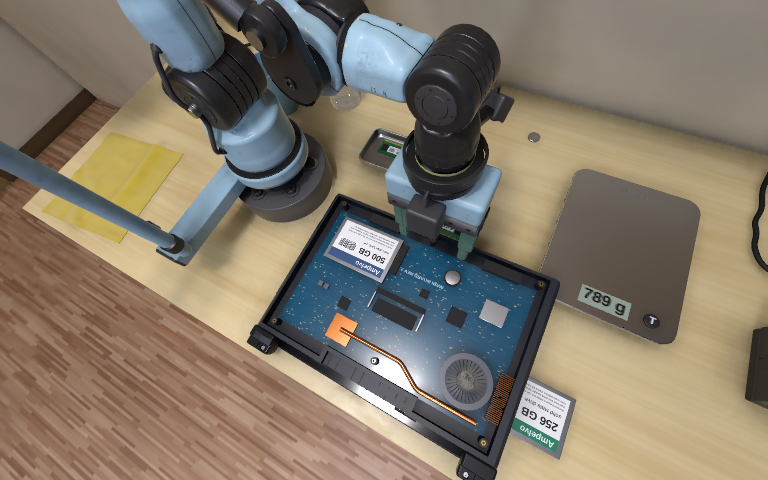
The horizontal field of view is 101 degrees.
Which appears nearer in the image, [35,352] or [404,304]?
[404,304]

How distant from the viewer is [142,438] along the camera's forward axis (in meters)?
1.234

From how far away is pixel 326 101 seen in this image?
62.7 centimetres

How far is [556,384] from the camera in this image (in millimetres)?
396

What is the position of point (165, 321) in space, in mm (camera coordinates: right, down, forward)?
(-973, 363, 1410)

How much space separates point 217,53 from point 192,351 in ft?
4.514

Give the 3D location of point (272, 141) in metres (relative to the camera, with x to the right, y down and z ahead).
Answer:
(-0.145, -0.128, 0.412)

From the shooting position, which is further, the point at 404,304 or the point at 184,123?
the point at 184,123

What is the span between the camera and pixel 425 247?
45.4cm

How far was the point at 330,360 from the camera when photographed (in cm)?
41.2

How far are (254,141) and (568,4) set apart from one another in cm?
46.9

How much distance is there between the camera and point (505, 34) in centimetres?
51.6

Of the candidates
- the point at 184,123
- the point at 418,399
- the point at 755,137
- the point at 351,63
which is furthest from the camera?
the point at 184,123

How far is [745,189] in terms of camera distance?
466mm

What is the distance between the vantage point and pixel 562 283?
42.5cm

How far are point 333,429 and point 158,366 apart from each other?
0.799 m

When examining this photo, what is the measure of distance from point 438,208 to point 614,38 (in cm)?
41.9

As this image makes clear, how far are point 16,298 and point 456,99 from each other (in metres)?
2.307

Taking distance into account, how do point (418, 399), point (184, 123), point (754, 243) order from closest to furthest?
point (418, 399), point (754, 243), point (184, 123)

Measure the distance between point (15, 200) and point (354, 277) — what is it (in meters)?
2.452

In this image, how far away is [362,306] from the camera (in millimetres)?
437

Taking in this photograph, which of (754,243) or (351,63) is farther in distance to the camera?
(754,243)

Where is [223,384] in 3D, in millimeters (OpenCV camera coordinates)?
(-648, 583, 1279)
